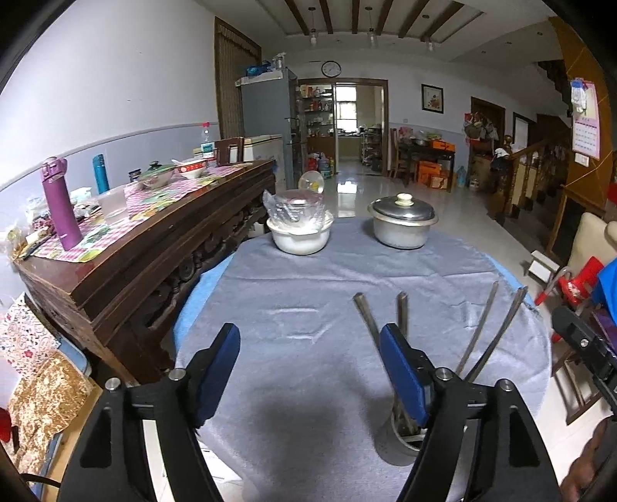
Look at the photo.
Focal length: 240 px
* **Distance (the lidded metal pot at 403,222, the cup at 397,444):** 0.539 meters
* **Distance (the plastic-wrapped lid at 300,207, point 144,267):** 0.385 meters
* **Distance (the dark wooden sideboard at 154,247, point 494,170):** 3.589 meters
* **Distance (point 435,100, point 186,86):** 4.445 meters
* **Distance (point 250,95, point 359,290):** 3.063 meters
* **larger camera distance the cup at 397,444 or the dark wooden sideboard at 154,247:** the dark wooden sideboard
